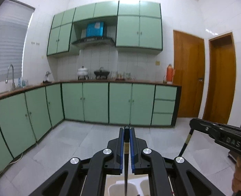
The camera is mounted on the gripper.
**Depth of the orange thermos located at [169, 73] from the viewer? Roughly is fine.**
5 feet

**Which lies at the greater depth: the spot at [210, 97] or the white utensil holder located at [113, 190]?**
the spot at [210, 97]

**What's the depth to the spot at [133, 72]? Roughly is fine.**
7 feet

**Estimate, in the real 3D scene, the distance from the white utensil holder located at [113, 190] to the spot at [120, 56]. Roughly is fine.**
7 feet

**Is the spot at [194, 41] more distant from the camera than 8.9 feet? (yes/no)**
no

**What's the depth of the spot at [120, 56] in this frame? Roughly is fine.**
7 feet

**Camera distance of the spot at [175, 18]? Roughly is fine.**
5 feet

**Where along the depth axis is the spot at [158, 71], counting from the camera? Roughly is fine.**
6 feet

